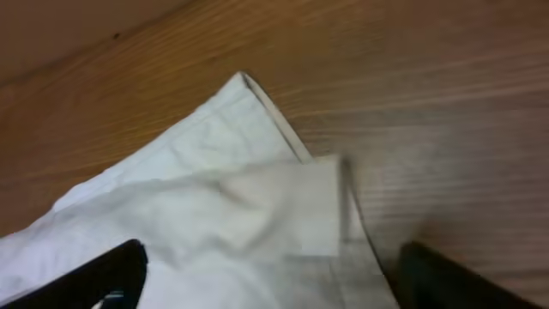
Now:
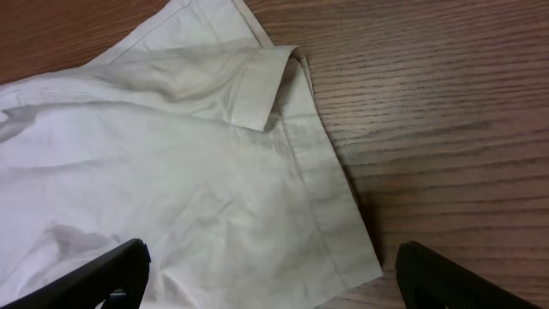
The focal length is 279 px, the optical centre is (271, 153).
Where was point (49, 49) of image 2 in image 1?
[84, 150]
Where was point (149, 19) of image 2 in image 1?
[179, 123]
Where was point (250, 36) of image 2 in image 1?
[282, 143]
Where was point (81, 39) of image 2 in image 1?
[113, 142]
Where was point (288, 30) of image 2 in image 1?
[324, 137]
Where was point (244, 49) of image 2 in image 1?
[276, 156]
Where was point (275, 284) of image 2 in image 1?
out of view
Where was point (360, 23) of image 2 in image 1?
[408, 131]
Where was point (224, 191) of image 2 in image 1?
out of view
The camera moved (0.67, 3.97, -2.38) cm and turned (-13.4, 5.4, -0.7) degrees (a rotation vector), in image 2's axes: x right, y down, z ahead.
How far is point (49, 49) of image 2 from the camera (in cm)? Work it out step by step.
In image 1: (84, 150)
Lens distortion: small
With the camera's turn undone = (84, 150) rotated by (13.4, -5.4, 0.7) degrees = (36, 78)
Disparity in y = 78 - 49 = 29 px
Pixels from centre = 78 - 153 = -75 px
Depth = (focal length * move down - pixels from centre * move ahead) / disparity = (279 * 3.97 - (-75) * (-2.38)) / 29 = (1107.63 - 178.5) / 29 = 929.13 / 29 = 32.0 cm
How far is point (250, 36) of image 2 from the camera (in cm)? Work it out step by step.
In image 1: (282, 143)
Lens distortion: small
With the camera's turn undone = (282, 143) rotated by (13.4, -5.4, 0.7) degrees = (256, 76)
Disparity in y = 76 - 36 = 40 px
Pixels from centre = 76 - 153 = -77 px
Depth = (focal length * move down - pixels from centre * move ahead) / disparity = (279 * 3.97 - (-77) * (-2.38)) / 40 = (1107.63 - 183.26) / 40 = 924.37 / 40 = 23.1 cm
